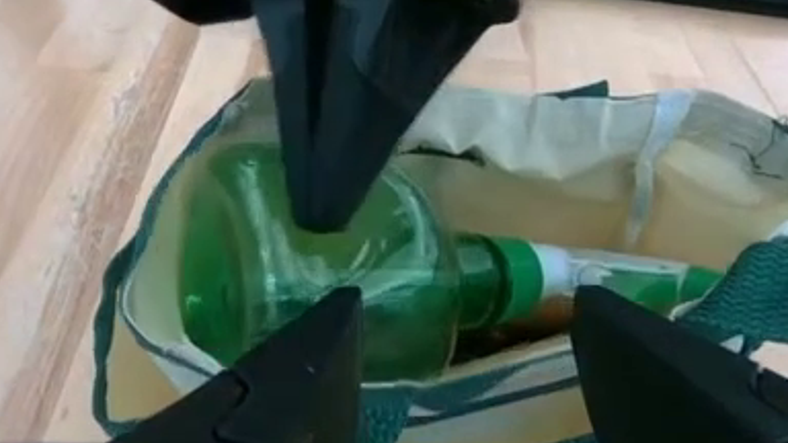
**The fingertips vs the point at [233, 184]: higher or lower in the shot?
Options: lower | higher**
lower

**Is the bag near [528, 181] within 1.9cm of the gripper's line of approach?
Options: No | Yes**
No

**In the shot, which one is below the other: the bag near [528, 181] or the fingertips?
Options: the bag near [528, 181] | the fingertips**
the fingertips

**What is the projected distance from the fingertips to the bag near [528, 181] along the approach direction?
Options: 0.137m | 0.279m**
0.137m

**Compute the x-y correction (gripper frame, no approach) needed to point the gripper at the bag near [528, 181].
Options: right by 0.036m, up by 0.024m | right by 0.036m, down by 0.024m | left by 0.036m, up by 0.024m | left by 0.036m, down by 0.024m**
right by 0.036m, down by 0.024m

